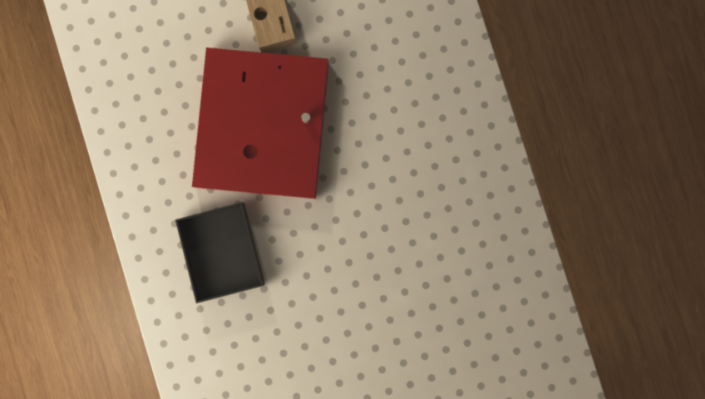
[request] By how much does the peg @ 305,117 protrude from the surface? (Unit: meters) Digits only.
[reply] 0.015
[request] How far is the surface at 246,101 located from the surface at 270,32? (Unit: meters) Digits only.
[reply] 0.109
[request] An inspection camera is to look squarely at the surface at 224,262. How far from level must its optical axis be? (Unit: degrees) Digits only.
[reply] 90
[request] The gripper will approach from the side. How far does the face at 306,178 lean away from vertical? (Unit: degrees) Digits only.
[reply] 90
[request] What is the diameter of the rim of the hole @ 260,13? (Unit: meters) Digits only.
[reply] 0.020
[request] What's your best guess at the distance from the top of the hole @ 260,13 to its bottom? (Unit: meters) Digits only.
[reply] 0.019
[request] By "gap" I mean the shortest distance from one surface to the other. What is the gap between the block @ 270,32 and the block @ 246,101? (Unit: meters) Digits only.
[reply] 0.005
